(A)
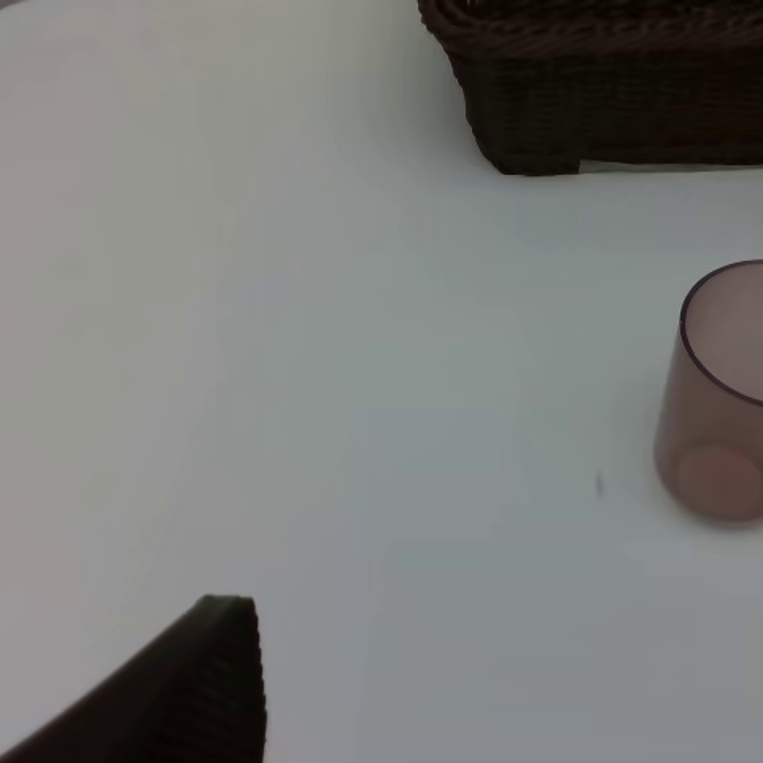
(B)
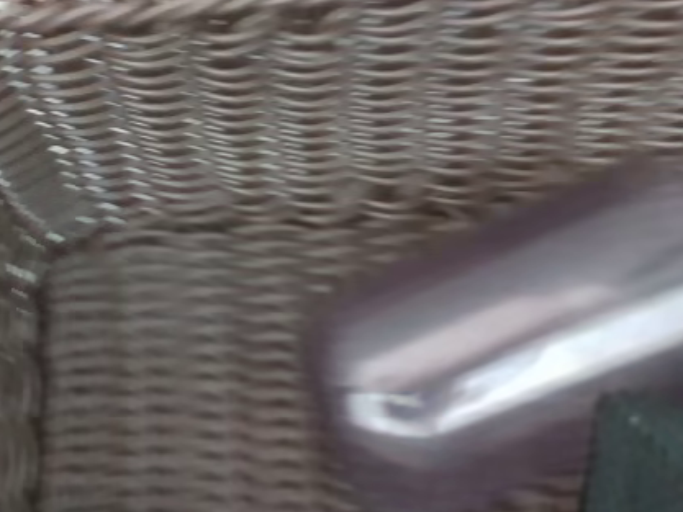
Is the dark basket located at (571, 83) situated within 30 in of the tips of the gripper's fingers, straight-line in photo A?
yes

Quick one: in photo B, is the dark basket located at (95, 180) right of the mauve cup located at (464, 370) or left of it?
left

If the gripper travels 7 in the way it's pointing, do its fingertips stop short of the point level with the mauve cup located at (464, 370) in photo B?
no

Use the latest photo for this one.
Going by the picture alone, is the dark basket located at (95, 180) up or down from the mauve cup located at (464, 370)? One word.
up

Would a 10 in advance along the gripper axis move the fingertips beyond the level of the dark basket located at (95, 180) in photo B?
yes

